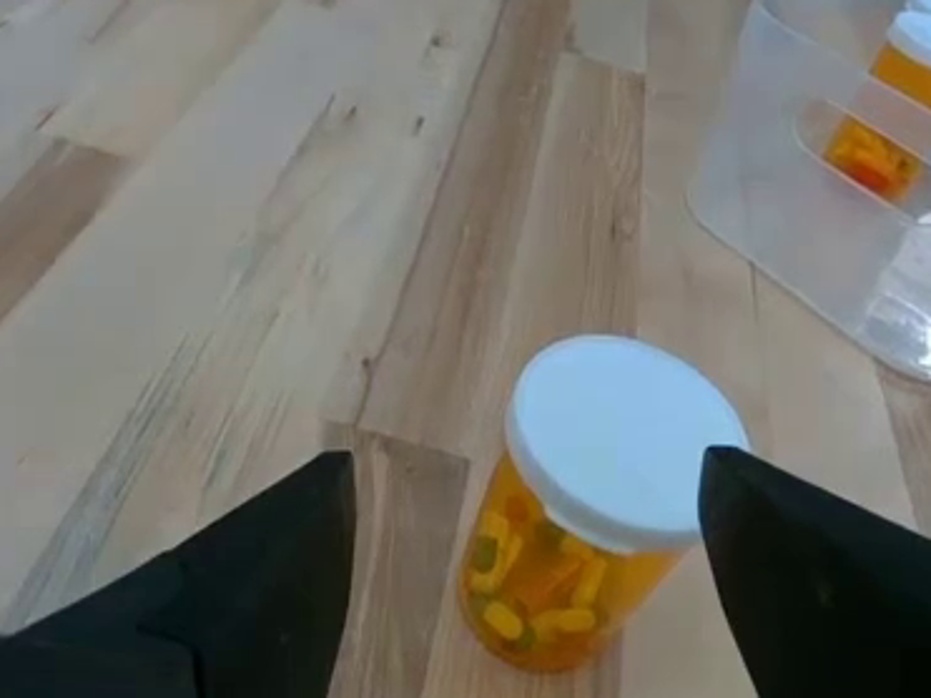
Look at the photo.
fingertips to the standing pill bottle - 0.04 metres
